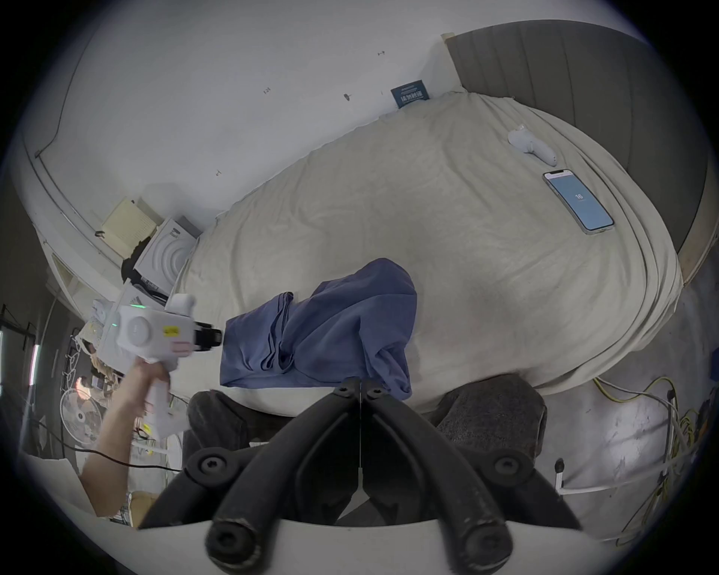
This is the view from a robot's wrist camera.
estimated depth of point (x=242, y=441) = 33 cm.
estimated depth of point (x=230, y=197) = 131 cm.
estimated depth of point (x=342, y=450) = 7 cm.
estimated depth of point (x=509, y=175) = 28 cm.
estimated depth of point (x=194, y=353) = 49 cm.
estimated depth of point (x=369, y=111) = 88 cm.
